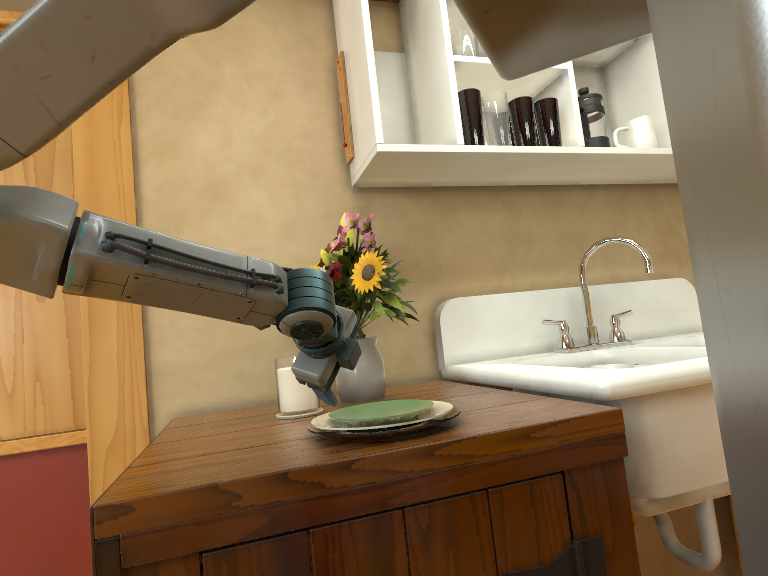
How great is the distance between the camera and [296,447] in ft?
2.397

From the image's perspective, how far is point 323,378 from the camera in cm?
62.8

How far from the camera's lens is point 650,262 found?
1.352 meters

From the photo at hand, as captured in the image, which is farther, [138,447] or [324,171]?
[324,171]

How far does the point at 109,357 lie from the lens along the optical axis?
120.0 centimetres

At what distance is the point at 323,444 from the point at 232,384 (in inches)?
25.05

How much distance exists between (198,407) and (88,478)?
35.0cm

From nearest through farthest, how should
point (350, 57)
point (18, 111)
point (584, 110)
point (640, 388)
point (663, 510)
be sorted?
point (18, 111) → point (640, 388) → point (663, 510) → point (350, 57) → point (584, 110)

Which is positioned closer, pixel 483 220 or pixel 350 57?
pixel 350 57

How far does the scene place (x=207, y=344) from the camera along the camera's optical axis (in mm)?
1280

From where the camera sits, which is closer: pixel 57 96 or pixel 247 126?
pixel 57 96

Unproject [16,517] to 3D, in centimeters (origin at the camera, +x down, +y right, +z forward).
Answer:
(57.7, -92.4, 121.4)

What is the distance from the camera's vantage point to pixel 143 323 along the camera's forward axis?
124.2 centimetres

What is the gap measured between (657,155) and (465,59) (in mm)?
664

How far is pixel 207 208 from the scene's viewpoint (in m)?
1.322

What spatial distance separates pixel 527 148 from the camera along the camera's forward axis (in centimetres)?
131.1

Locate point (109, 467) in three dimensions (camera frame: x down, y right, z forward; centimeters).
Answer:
(43.5, -66.6, 117.1)

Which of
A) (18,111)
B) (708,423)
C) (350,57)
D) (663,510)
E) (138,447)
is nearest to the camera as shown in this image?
(18,111)

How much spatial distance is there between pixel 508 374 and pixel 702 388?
1.216ft

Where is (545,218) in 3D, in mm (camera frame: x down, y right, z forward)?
(-235, 547, 1635)

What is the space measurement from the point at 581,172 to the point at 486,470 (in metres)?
1.174

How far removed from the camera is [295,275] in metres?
0.563

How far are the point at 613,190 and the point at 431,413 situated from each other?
51.85 inches
